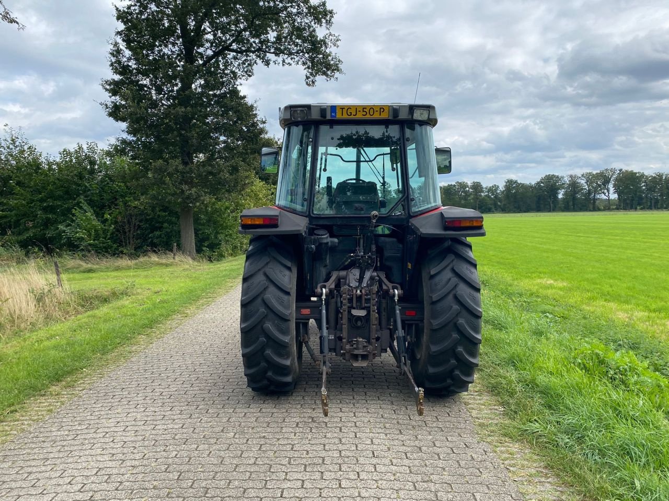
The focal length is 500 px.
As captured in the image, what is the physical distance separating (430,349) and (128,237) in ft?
64.2

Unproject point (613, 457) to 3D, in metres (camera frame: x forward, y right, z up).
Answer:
(3.09, 1.73, -1.29)

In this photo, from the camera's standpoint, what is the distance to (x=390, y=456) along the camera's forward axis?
10.8ft

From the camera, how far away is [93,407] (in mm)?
4301

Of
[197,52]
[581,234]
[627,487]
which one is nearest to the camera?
[627,487]

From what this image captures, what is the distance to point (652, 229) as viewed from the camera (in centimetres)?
4138

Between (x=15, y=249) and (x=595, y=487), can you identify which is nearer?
(x=595, y=487)

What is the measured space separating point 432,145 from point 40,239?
69.1 ft

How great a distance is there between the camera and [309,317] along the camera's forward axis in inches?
176

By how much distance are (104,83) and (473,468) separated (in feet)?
59.2

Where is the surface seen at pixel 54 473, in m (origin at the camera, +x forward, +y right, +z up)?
(3.11, -1.75, -1.40)

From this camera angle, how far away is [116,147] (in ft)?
58.1

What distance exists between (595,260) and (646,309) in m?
10.8

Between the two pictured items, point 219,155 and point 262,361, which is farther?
point 219,155

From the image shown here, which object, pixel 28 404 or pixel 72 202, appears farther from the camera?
pixel 72 202

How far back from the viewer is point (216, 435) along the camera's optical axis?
11.9 ft

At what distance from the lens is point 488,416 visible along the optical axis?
398 cm

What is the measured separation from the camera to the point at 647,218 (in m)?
67.3

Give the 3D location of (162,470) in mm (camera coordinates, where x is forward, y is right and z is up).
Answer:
(3121, -1079, -1380)

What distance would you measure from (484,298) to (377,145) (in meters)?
6.30

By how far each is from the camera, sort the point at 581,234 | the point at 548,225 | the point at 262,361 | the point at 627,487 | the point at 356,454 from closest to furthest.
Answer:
the point at 627,487
the point at 356,454
the point at 262,361
the point at 581,234
the point at 548,225

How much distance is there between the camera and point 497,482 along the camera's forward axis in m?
2.94

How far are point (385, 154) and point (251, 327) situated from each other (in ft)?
6.48
